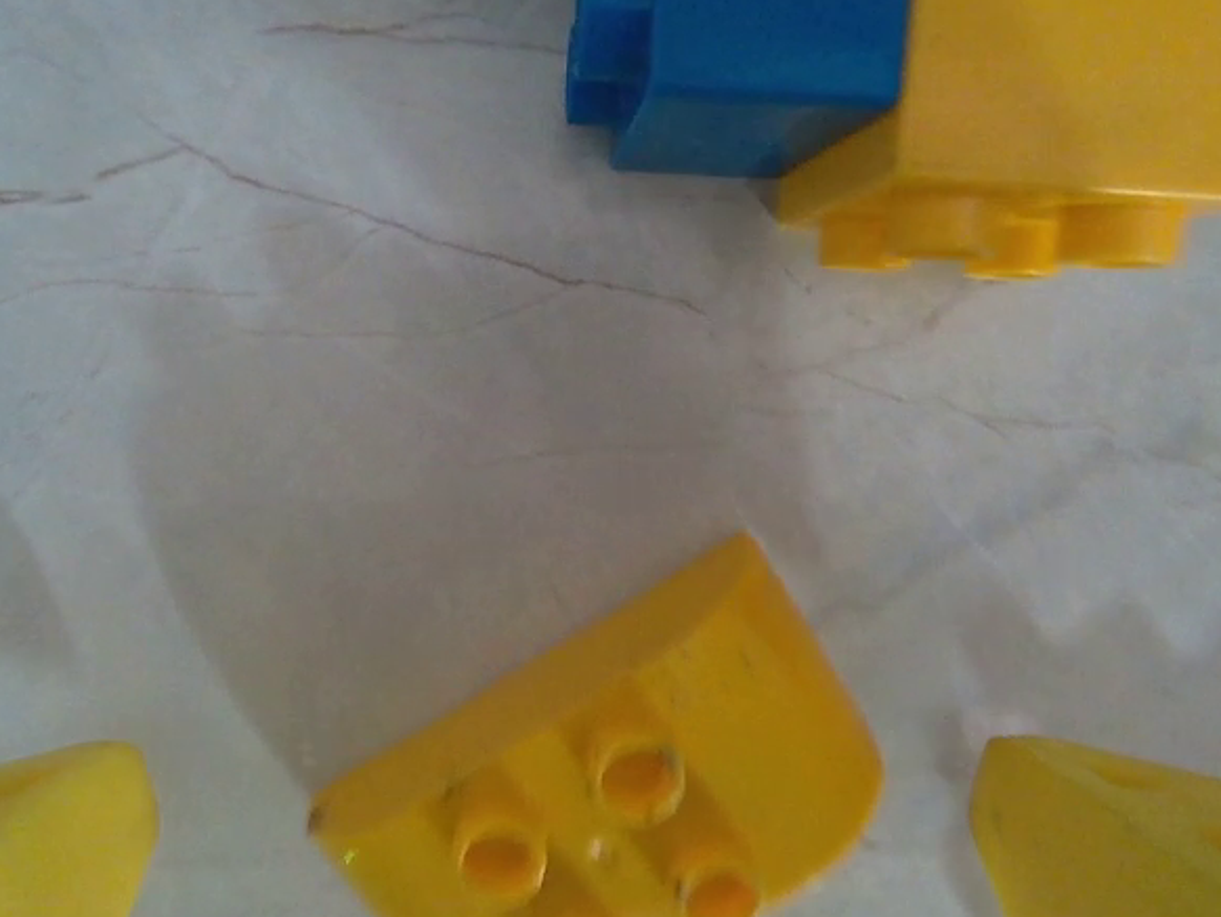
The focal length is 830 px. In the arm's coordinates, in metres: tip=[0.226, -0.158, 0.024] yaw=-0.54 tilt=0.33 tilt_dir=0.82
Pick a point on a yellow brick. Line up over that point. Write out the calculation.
Yellow brick: at (605, 817)
Spot straight below the gripper: (561, 784)
Error right in the image: about 0.004 m
Error up in the image: about 0.000 m
Image right, in the arm's axes = (cos(yaw), sin(yaw)) = (cos(-0.54), sin(-0.54)) = (0.858, -0.514)
Image up, in the arm's axes = (-sin(yaw), cos(yaw)) = (0.514, 0.858)
Move = error right * image right + error up * image up = 0.004 * (0.858, -0.514) + 0.000 * (0.514, 0.858) = (0.003, -0.002) m
Goal = tip + move = (0.226, -0.158) + (0.003, -0.002) = (0.229, -0.160) m
Length of the move = sqrt(0.003^2 + (-0.002)^2) = 0.004 m
Lined up before moving (within 0.02 m)? 0.004 < 0.02, so yes
